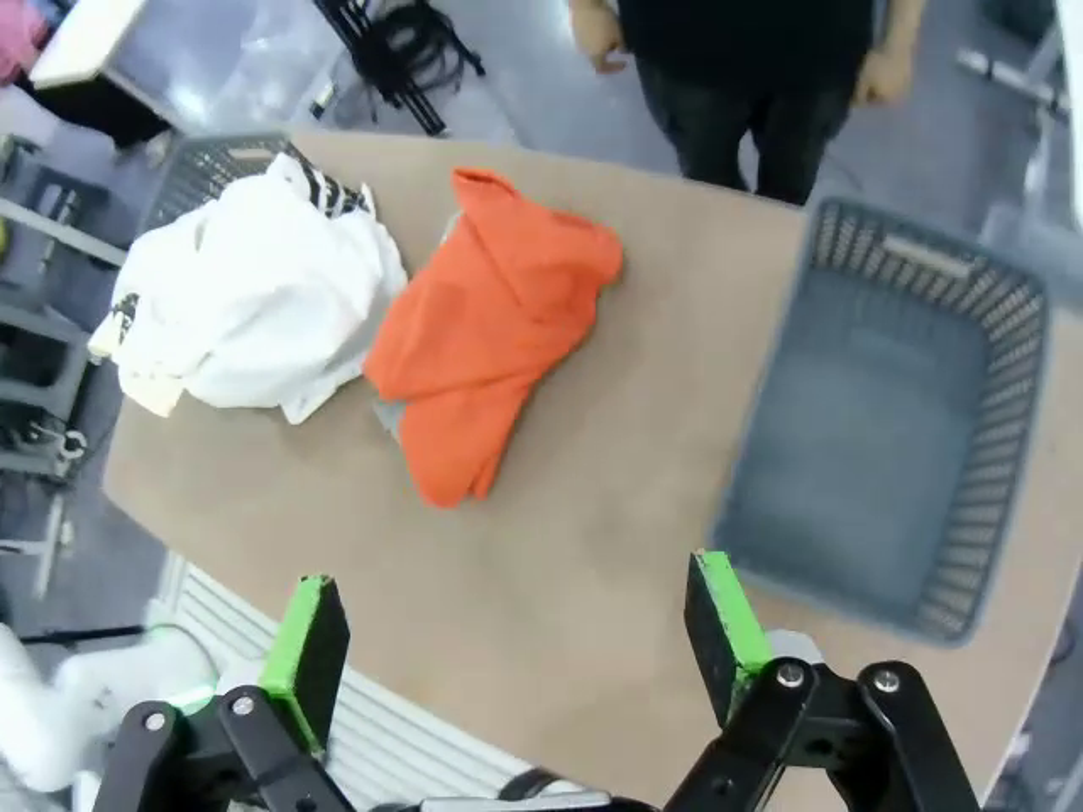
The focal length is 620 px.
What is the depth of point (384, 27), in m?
1.88
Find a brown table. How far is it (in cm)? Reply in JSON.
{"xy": [643, 559], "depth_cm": 54.6}
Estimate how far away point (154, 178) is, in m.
2.15
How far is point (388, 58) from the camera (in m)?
1.67
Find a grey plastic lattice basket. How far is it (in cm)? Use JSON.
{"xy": [880, 423], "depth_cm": 50.3}
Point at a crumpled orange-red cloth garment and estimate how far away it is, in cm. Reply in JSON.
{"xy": [489, 320], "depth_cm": 53.7}
